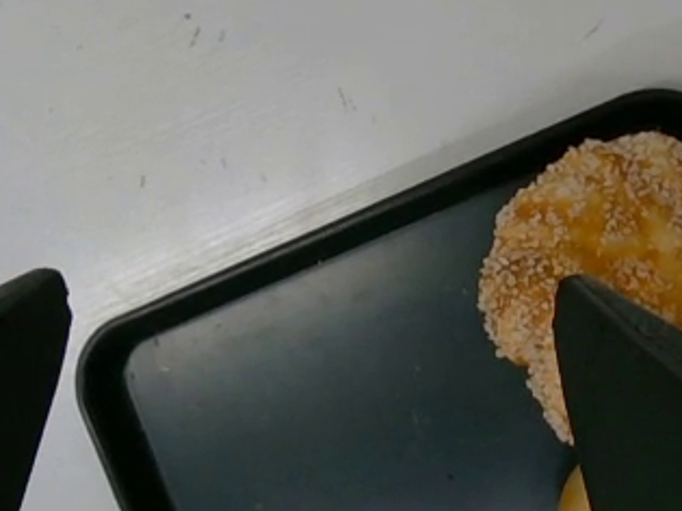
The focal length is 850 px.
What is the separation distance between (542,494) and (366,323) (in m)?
0.12

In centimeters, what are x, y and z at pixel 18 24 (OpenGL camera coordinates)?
(-17.6, 12.6, -45.3)

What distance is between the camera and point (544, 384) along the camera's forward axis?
0.31 meters

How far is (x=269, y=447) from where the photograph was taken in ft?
1.45

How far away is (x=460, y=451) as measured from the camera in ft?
1.38

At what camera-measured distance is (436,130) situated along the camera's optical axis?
40.7 cm

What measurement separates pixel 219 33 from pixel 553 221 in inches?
8.09

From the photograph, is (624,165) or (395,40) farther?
(395,40)

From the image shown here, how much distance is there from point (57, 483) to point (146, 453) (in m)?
0.06

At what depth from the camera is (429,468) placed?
1.390 ft

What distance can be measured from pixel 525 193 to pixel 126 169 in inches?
8.69

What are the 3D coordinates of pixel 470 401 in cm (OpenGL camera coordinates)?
(6.2, -6.9, -41.5)

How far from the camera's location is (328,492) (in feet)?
1.44

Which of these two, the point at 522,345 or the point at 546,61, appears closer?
the point at 522,345

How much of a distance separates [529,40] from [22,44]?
0.27 m

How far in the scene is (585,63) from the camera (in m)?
0.39

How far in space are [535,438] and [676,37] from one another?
0.645 feet

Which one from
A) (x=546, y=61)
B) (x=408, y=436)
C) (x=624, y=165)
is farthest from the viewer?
(x=408, y=436)

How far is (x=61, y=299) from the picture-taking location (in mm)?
151

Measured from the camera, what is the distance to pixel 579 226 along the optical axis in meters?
0.31

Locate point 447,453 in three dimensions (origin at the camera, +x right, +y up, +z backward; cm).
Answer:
(5.1, -9.5, -42.1)

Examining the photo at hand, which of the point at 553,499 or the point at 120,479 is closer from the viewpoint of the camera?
the point at 553,499

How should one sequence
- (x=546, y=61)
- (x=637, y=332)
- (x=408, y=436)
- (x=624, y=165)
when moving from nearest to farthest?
(x=637, y=332)
(x=624, y=165)
(x=546, y=61)
(x=408, y=436)
